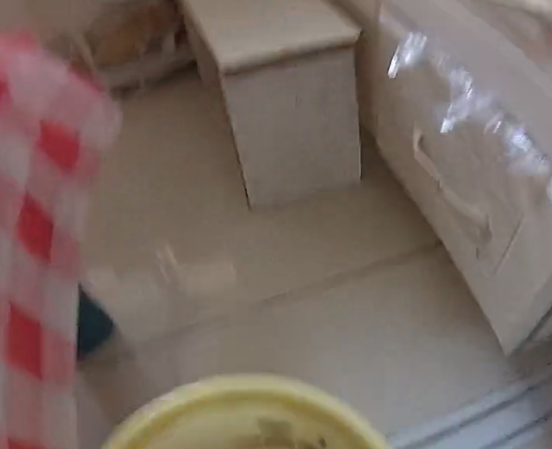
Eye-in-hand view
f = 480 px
The distance between the lens and point column 315, row 280 is 62.5 cm.
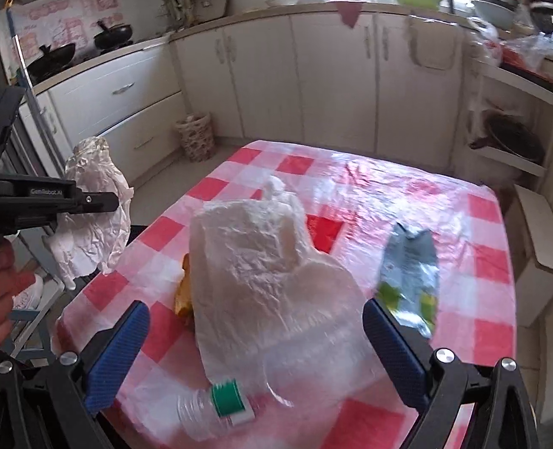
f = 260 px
The distance between the lens and point column 425, row 247 is 23.2 cm.
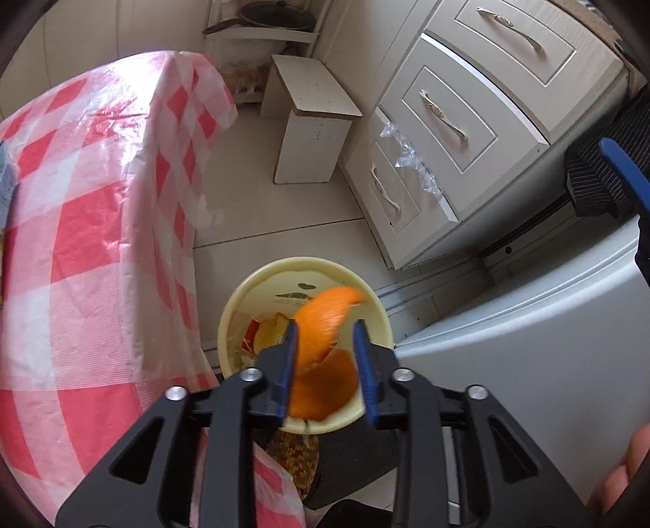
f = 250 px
The distance between the lens and point column 344, row 183 is 75.9 cm.
